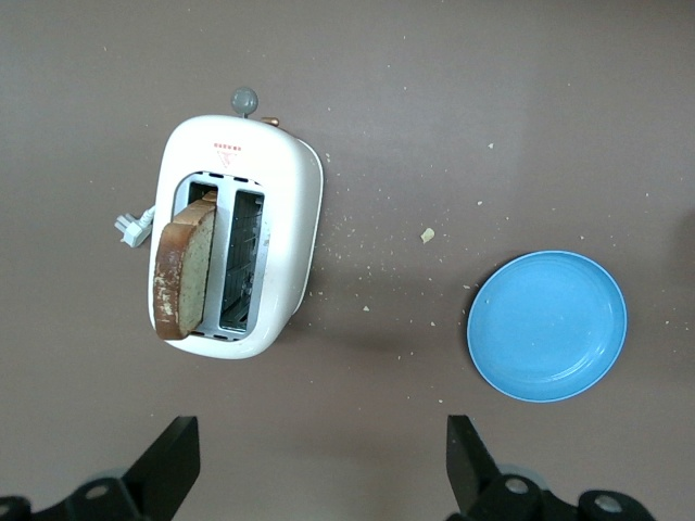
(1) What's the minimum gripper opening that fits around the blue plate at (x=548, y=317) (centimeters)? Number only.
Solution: 19.8
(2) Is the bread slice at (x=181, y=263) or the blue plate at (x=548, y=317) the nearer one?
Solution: bread slice
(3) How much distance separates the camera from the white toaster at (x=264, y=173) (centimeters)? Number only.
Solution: 36.0
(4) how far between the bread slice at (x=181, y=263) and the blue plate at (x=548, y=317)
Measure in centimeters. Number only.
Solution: 44.7
